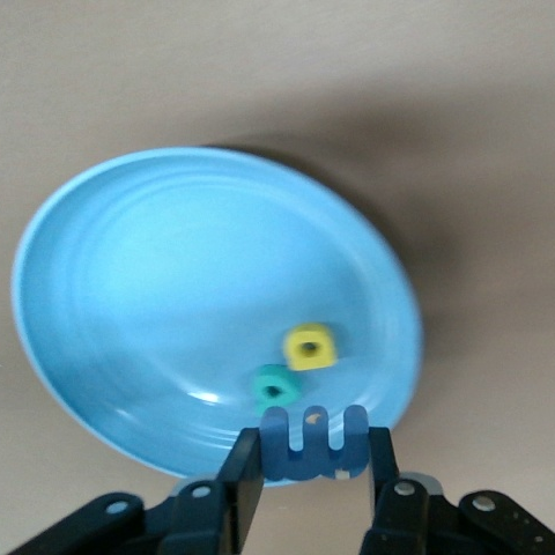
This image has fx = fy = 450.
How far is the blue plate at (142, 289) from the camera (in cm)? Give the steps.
Actual size ≈ 19.3 cm
Edge pixels: (23, 346), (399, 264)
Size in pixels = √((399 - 23)² + (346 - 264)²) = 385 px
Depth = focal length · actual size / size in pixels = 450 · 19.3 / 385 = 22.6 cm
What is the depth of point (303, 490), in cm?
30.4
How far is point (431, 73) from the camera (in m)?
0.188
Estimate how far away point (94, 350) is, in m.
0.247
